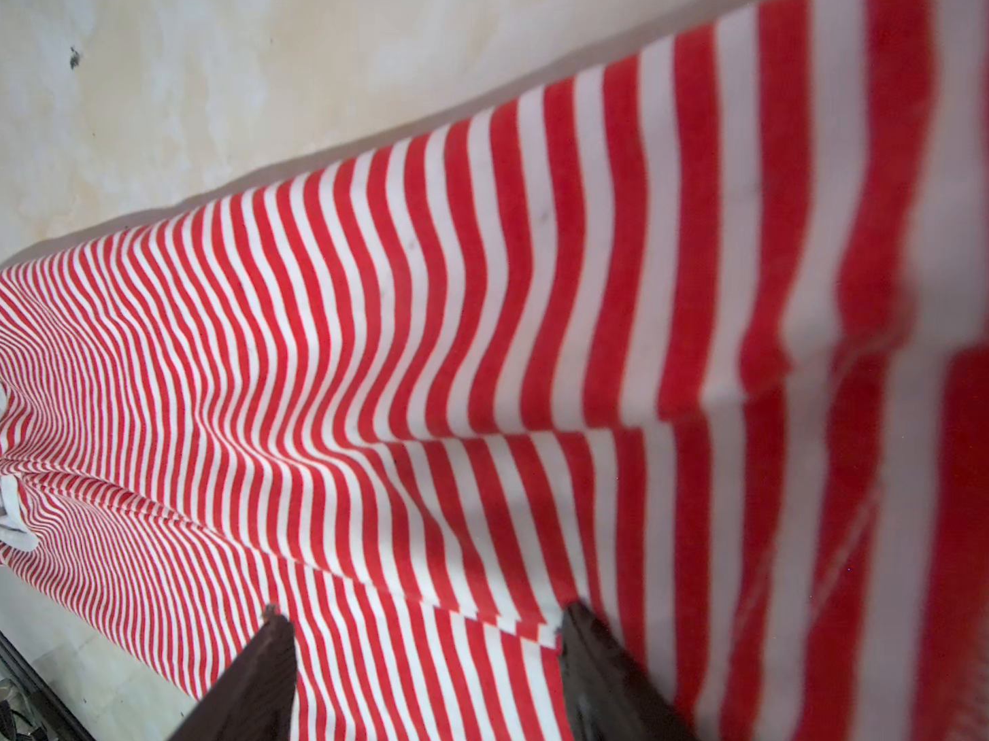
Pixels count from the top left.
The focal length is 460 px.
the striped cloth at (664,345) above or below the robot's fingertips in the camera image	above
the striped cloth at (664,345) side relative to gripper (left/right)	right
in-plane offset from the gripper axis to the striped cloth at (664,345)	right 1.5 inches and up 2.3 inches
